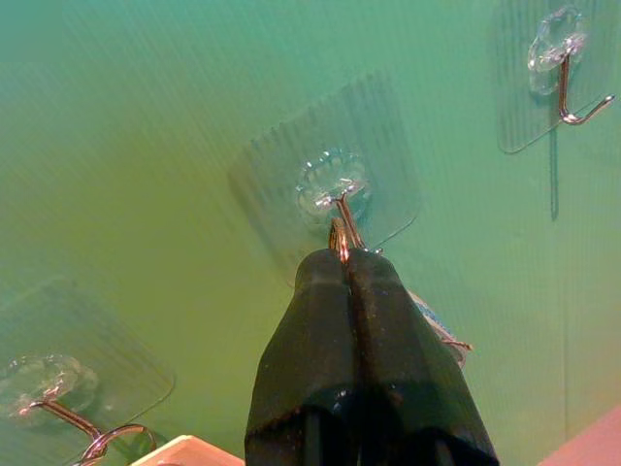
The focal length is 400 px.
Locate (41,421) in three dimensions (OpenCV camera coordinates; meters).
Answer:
(-0.090, 0.062, 0.130)

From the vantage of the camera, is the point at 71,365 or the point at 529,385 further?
the point at 529,385

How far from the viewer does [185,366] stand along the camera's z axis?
14.1 cm

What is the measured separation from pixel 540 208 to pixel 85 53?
0.585ft

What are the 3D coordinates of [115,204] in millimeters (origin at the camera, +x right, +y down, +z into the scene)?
(-54, -8, 107)

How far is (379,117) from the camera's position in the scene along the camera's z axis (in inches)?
4.84

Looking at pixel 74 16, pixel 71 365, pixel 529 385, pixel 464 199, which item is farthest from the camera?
pixel 529 385

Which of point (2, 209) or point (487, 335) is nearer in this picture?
point (2, 209)

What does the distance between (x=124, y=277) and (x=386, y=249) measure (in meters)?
0.090

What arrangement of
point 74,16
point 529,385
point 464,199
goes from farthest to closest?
point 529,385, point 464,199, point 74,16

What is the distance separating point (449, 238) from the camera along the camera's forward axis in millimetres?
161

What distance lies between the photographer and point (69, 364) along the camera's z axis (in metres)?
0.124

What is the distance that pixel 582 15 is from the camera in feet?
0.441

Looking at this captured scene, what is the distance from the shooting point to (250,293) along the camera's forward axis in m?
0.136

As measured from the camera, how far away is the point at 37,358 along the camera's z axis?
0.119 meters

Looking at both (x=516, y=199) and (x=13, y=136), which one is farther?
(x=516, y=199)

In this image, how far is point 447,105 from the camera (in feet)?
0.430

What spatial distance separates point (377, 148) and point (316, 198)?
0.026 meters

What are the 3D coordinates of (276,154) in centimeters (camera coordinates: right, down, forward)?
(-1.1, -2.4, 11.6)

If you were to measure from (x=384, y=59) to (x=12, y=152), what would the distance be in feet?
0.330

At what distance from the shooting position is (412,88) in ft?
0.403

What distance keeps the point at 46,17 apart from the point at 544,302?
0.239m

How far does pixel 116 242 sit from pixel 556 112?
163 mm
